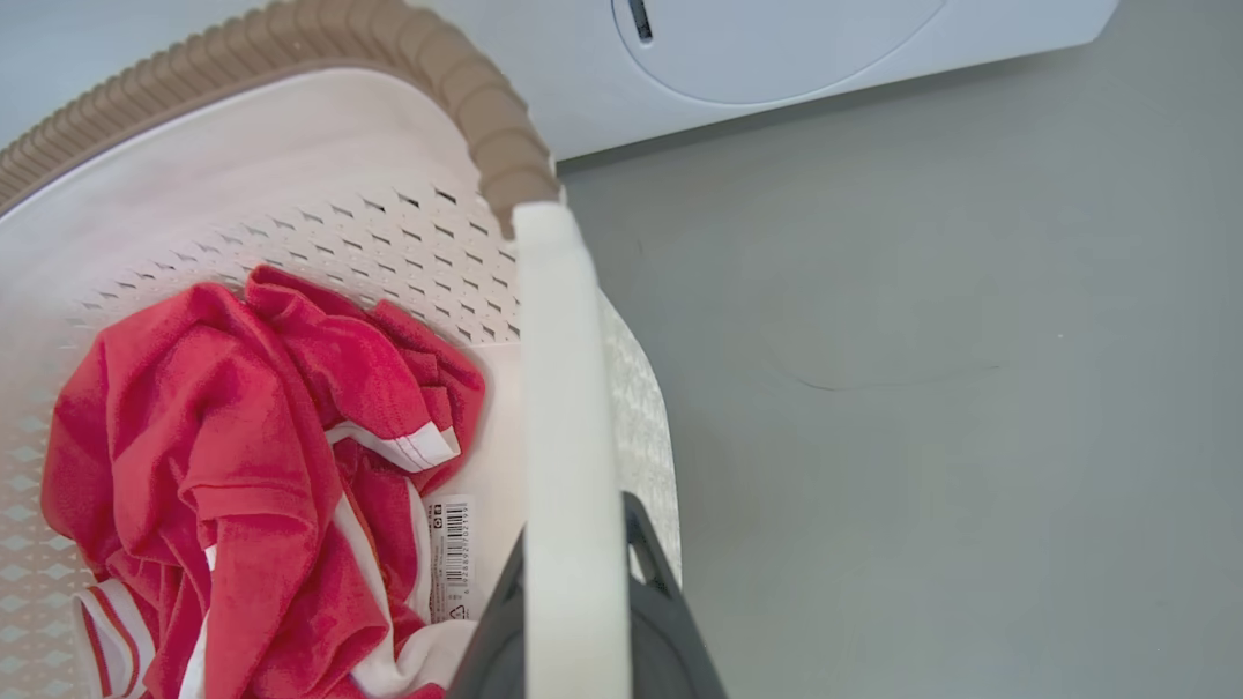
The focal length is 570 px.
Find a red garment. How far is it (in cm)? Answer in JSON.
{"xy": [269, 666], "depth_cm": 18.5}
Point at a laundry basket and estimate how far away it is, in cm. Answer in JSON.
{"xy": [311, 146], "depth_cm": 13.4}
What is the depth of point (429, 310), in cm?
20.4
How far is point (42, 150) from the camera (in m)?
0.132
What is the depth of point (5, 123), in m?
0.222
